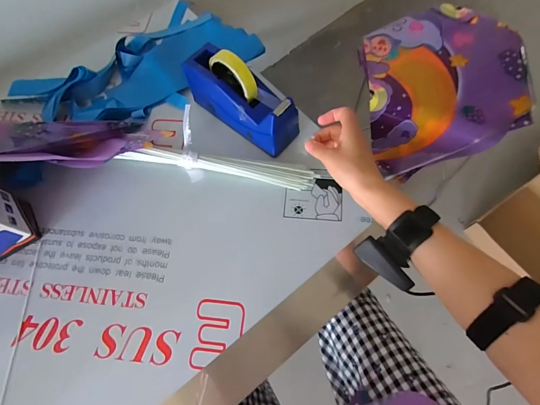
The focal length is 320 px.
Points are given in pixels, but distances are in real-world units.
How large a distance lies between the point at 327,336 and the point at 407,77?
512 millimetres

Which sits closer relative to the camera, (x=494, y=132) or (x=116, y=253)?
(x=116, y=253)

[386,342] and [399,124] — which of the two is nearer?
[386,342]

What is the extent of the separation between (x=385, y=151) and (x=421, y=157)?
0.236 feet

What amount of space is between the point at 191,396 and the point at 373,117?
0.569 meters

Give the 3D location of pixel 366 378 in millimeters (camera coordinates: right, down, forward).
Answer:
(125, 229, 410)

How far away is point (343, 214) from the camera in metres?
0.498

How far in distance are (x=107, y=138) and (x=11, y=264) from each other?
24.8cm

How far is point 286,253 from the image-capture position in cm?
48.3

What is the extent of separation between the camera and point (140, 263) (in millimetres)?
487

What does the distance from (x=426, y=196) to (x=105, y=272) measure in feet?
2.717

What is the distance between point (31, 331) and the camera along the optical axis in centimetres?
45.9

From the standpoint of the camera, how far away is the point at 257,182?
20.38 inches

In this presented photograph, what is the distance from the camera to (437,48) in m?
0.665

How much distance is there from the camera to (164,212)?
512 millimetres

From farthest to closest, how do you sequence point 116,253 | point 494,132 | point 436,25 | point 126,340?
point 436,25, point 494,132, point 116,253, point 126,340

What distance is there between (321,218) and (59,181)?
477mm

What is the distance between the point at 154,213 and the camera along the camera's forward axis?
20.23 inches

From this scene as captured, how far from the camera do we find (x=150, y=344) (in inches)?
17.42

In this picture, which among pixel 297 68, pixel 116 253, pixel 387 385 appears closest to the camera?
pixel 387 385

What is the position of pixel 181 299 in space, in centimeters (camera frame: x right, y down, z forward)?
(-13.0, 14.2, 46.3)

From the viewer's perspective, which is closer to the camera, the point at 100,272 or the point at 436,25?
the point at 100,272

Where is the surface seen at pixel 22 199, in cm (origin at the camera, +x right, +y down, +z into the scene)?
(-41.5, -0.5, 52.9)
